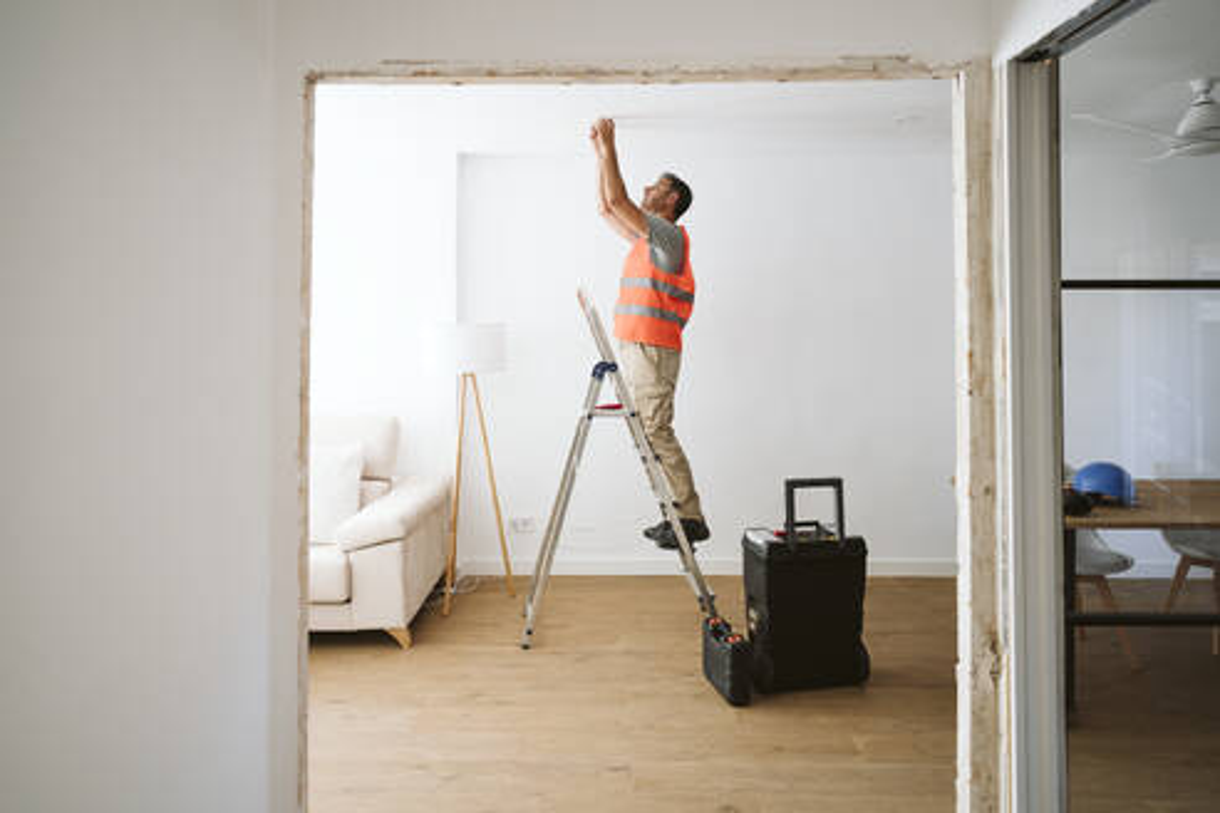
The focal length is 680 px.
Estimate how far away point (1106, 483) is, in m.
1.406
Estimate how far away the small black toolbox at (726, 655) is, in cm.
253.5
